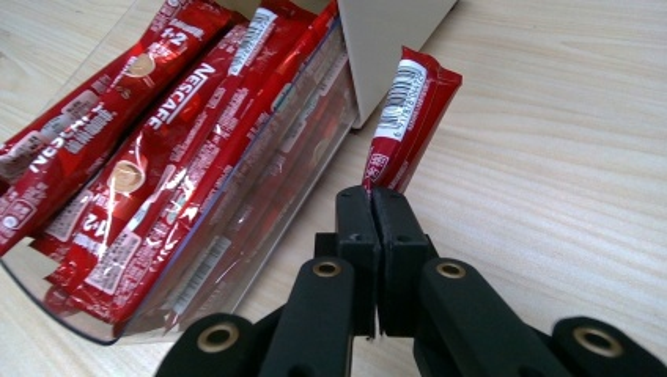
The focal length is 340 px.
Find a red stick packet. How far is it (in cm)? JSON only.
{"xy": [427, 84], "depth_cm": 10.8}
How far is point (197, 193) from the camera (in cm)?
12.2
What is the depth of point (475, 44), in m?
0.225
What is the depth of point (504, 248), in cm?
15.9
